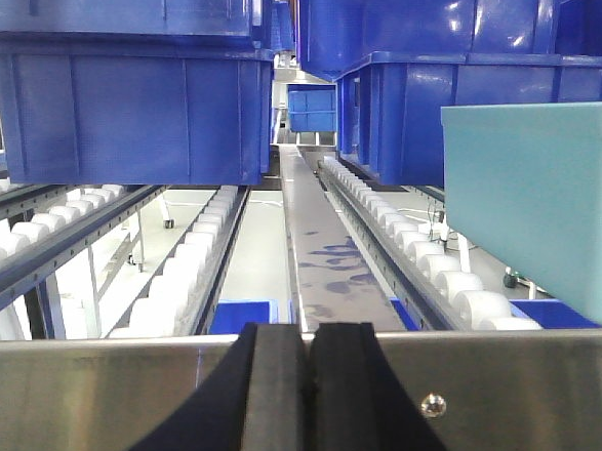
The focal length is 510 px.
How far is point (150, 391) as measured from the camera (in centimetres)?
18.1

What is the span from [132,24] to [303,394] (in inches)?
21.26

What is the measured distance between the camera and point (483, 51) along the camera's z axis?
30.69 inches

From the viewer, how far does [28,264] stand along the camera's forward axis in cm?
40.1

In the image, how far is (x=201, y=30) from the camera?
1.781 ft

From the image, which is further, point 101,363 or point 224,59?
point 224,59

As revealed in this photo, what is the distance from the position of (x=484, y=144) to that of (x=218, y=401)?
34.5cm

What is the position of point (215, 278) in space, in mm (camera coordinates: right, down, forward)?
(-65, 40, 388)

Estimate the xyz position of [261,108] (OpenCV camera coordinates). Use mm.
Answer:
(-52, -152, 652)

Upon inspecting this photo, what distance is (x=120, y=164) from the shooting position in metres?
0.65

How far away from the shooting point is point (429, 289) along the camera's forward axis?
0.36 meters

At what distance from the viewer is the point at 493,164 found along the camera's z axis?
1.206 ft

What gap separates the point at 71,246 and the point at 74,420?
1.105ft

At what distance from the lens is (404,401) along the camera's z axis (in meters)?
0.08

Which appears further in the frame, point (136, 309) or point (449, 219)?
point (449, 219)

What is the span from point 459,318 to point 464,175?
0.513ft

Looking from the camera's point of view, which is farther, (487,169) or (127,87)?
(127,87)
